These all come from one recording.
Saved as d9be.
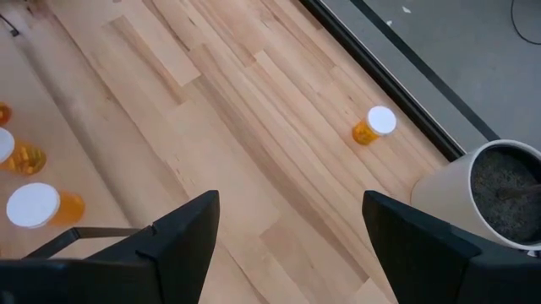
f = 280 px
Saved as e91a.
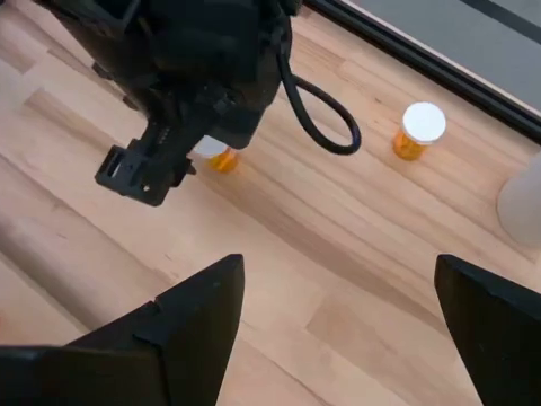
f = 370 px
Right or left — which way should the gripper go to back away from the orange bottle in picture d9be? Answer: right
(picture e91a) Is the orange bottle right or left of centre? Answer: right
